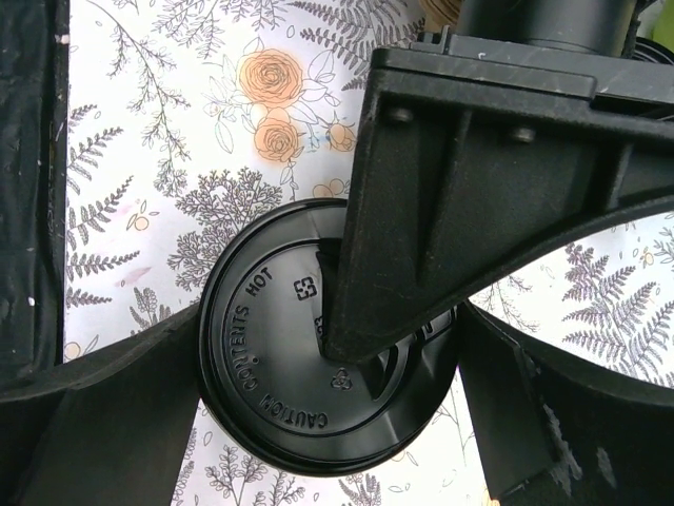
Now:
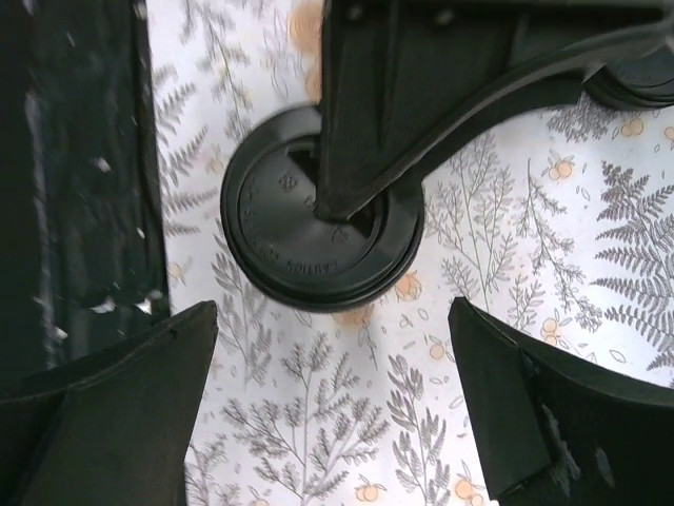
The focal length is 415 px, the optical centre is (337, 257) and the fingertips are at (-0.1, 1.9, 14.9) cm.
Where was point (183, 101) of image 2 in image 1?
[104, 144]
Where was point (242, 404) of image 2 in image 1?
out of view
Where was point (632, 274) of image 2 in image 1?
[598, 359]
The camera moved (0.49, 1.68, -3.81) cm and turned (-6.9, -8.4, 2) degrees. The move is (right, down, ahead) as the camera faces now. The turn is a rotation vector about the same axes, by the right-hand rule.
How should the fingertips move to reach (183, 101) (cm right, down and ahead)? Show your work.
In image 1: (104, 144)
Lens distortion: small
With the camera's turn undone = (104, 144) rotated by (6.9, 8.4, -2) degrees = (167, 105)
Shift in x = 167 − 183 = -16 px
Pixels from centre = 167 − 337 = -170 px
Depth = (focal length × move right − pixels from centre × move ahead) / shift = (415 × 0.49 − (-170) × (-3.81)) / (-16) = (203.35 − 647.7) / (-16) = -444.35 / (-16) = 27.8 cm
Right of the camera = (x − centre x) × depth / focal length = (183 − 337) × 27.8 / 415 = -10.3 cm
Down from the camera = (y − centre y) × depth / focal length = (101 − 257) × 27.8 / 415 = -10.5 cm
From the fingertips = (right, down, depth) − fingertips = (-10.3, -10.5, 27.8) − (-0.1, 1.9, 14.9) = (-10.2, -12.4, 12.9) cm
Between the fingers? no
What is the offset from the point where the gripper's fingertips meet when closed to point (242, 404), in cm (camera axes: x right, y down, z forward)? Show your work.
In image 1: out of view, so can't triangulate
Estimated depth ≈ 26.4 cm
Right of the camera = (x − centre x) × depth / focal length = (242 − 337) × 26.4 / 415 = -6.0 cm
Down from the camera = (y − centre y) × depth / focal length = (404 − 257) × 26.4 / 415 = 9.4 cm
From the fingertips = (right, down, depth) − fingertips = (-6.0, 9.4, 26.4) − (-0.1, 1.9, 14.9) = (-5.9, 7.5, 11.5) cm
Between the fingers? no
